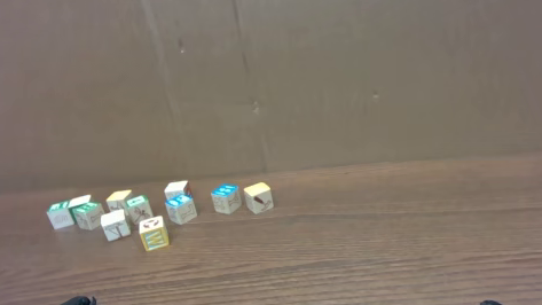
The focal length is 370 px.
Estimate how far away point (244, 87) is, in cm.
60.7
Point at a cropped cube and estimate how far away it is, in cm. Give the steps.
Pixel: (226, 196)
Edges: (222, 185), (230, 213)
Size in the image = sqrt((230 - 222)^2 + (213 - 185)^2) = 29 px
Real size: about 4.2 cm
Distance from the camera = focal length * real size / size in the image = 370 * 4.2 / 29 = 53.6 cm
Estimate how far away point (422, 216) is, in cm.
45.8
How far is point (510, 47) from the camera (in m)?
0.521
